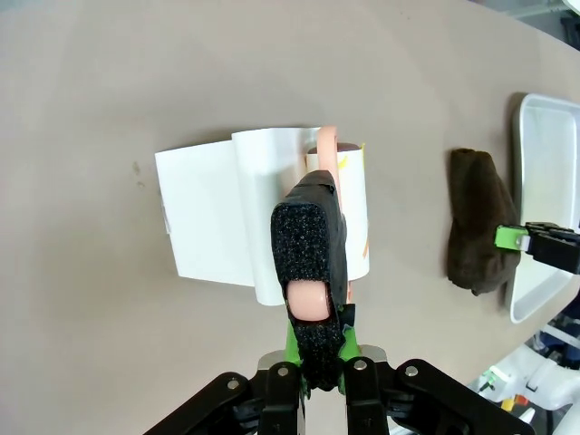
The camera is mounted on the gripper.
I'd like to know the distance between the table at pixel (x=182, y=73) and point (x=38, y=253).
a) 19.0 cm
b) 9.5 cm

a) 19.0 cm

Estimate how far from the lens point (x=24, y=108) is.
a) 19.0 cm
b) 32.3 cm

a) 19.0 cm

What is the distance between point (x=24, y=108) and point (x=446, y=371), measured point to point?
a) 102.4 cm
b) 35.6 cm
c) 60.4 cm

c) 60.4 cm

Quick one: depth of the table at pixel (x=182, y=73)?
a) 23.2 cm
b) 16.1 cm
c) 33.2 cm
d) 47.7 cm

a) 23.2 cm

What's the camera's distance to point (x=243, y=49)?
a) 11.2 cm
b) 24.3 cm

b) 24.3 cm

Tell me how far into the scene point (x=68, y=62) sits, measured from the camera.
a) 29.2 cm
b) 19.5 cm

b) 19.5 cm

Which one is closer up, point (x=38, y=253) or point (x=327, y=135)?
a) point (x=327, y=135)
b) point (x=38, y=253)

a) point (x=327, y=135)

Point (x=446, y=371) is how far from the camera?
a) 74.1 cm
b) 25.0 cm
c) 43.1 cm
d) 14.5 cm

c) 43.1 cm

